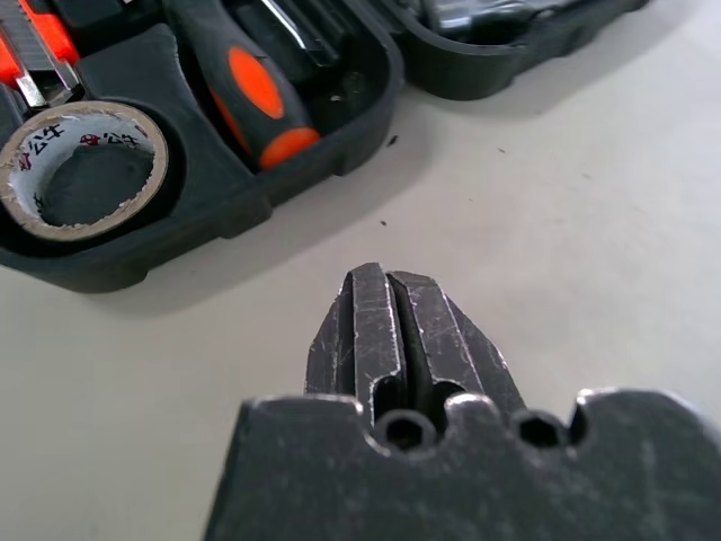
Distance of pixel 398,507 from the lens in millimeters? No need to be exact.
Answer: The camera sees pixel 398,507 at a depth of 44 millimeters.
Can you see whether pixel 473,80 or pixel 234,191 is farther from the camera?
Answer: Ranking pixel 473,80 and pixel 234,191 by depth, the farther comes out as pixel 473,80.
how far away is pixel 359,183 from the camera in this shot
In millimeters, please. No need to be exact.
Answer: The distance between the camera and pixel 359,183 comes out to 154 millimeters.
Camera distance of pixel 665,187 in millimeters? No need to be exact.
Answer: From the lens, pixel 665,187 is about 157 millimeters away.
Distance from pixel 359,183 to pixel 473,80 in millimeters? No need to be exact.
Answer: The estimated distance from pixel 359,183 to pixel 473,80 is 57 millimeters.
Give the depth of pixel 546,49 relative to the camera. In millimeters, please. No need to be exact.
Answer: The camera is separated from pixel 546,49 by 164 millimeters.
